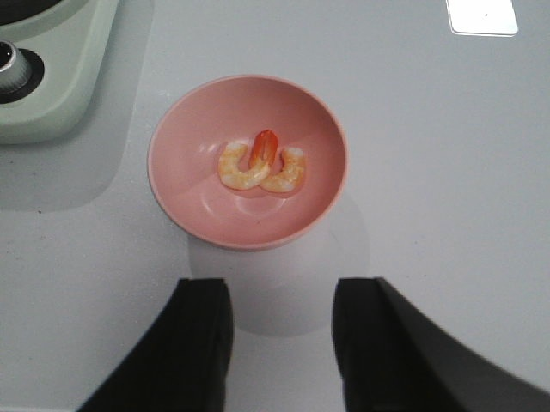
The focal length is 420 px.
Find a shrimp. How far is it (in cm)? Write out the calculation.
Pixel: (284, 182)
Opposite edges: (274, 192), (302, 150)
Size in pixels = √((302 − 274)² + (192 − 150)²) = 50 px
Real size ≈ 4.0 cm
Depth = focal length × real size / size in pixels = 420 × 4.0 / 50 = 33.6 cm
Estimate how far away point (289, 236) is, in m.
0.265
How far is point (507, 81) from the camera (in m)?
0.393
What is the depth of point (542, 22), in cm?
42.7
